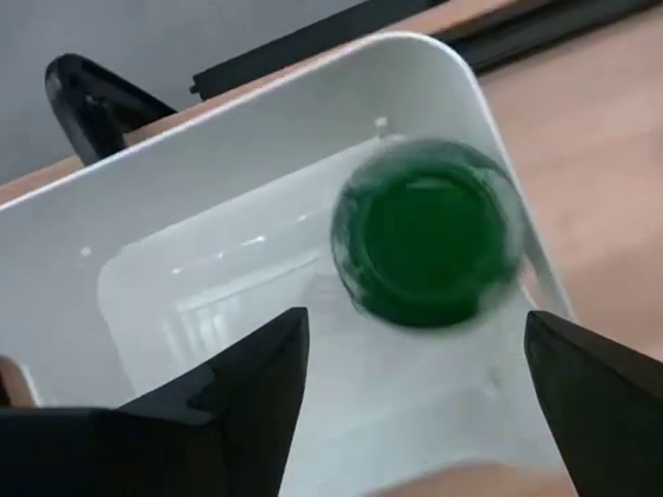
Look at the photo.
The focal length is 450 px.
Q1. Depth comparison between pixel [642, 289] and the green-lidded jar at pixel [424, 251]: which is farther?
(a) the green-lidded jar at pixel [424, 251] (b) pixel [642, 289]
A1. b

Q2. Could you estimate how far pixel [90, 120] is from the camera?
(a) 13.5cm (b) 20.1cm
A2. b

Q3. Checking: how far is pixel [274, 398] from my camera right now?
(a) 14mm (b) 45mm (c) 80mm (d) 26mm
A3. c

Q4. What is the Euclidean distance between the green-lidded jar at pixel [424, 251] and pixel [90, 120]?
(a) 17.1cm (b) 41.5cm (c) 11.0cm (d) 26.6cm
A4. a

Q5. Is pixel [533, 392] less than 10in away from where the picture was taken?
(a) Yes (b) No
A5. a

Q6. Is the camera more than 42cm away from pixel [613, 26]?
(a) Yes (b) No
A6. b

